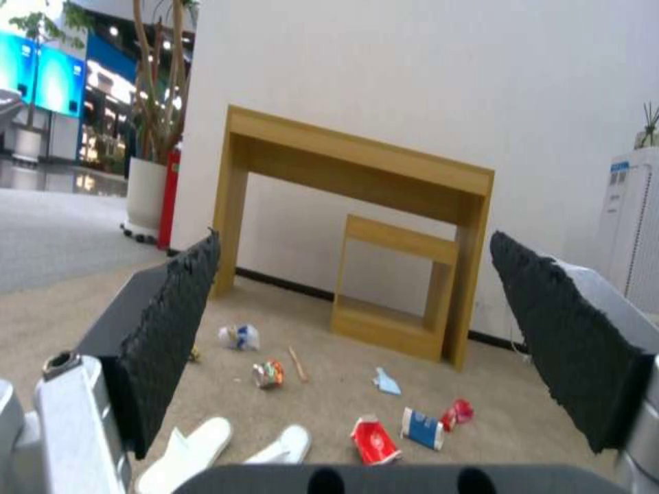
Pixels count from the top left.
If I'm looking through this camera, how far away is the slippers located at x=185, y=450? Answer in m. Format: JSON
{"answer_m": 0.696}
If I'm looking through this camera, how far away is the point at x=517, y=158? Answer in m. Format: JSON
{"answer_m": 2.131}
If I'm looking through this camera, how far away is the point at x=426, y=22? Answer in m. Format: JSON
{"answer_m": 2.116}
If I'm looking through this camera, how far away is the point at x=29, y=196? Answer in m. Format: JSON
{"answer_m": 3.058}
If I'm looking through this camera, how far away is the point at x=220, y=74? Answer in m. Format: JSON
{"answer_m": 2.191}
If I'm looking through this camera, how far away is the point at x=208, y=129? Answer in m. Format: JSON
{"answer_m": 2.212}
